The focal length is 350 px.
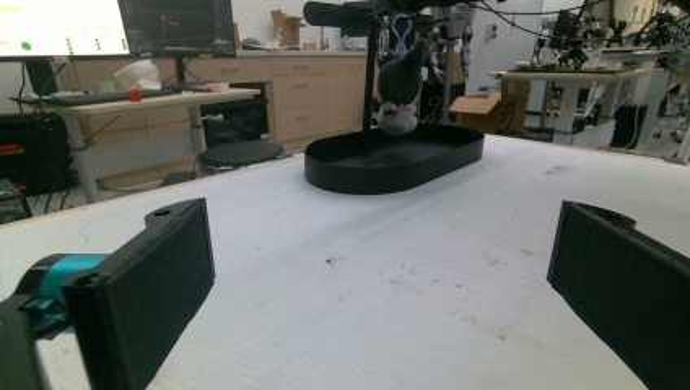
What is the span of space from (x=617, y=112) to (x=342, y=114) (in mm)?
2277

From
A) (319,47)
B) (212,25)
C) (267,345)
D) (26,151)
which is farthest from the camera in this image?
(319,47)

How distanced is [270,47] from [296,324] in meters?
3.10

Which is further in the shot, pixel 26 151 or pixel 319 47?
pixel 319 47

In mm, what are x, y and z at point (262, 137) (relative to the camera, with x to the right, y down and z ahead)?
(-693, -481, 2963)

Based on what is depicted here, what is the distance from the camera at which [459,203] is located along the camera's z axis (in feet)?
1.14

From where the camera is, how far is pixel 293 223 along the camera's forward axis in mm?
311

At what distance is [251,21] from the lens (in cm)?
286.9

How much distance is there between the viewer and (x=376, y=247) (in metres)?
0.27

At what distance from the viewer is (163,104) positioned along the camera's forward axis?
4.447 feet

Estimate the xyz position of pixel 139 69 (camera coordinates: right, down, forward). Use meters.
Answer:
(-0.933, -0.569, 1.586)

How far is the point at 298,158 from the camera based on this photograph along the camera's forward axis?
51.0 cm

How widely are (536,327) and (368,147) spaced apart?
0.38 meters

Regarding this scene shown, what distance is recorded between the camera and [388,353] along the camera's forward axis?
6.82 inches

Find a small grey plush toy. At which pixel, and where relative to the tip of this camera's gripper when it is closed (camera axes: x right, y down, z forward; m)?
[399, 91], offset (0.064, -0.148, 0.368)

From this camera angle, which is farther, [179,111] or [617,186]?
[179,111]

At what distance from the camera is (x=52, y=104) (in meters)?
1.26

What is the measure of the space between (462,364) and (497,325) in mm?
37
